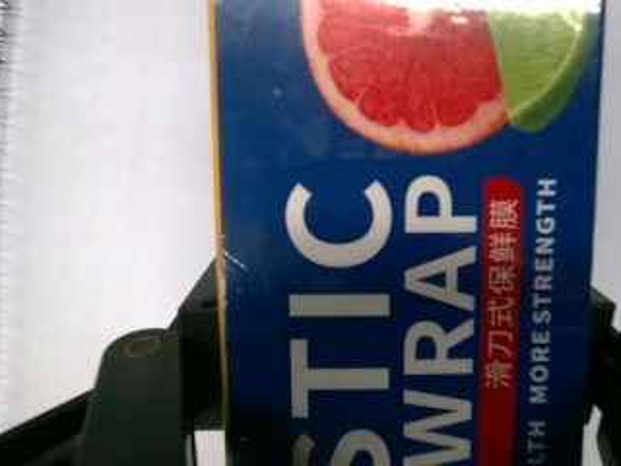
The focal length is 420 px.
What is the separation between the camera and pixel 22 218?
219 mm

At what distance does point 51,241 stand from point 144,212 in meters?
0.051

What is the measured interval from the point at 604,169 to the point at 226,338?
0.633 ft

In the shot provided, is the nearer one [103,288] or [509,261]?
[509,261]

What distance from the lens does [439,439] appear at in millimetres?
53

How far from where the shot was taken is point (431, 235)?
5.1cm

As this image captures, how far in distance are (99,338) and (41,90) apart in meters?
0.125

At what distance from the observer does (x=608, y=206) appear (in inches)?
7.04

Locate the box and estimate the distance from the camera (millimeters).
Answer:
(406, 255), 51 millimeters

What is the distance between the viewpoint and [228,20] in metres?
0.050

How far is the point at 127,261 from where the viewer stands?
0.694ft

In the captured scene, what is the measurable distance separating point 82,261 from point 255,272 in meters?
0.193

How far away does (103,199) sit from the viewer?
21.2 cm

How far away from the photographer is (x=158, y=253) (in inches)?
8.23

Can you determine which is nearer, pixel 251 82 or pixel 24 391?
pixel 251 82

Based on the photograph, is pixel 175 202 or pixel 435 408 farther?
pixel 175 202

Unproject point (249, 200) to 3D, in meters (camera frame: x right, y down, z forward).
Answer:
(-0.007, -0.004, 0.052)

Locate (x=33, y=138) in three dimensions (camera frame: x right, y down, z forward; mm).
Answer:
(-136, -46, 217)
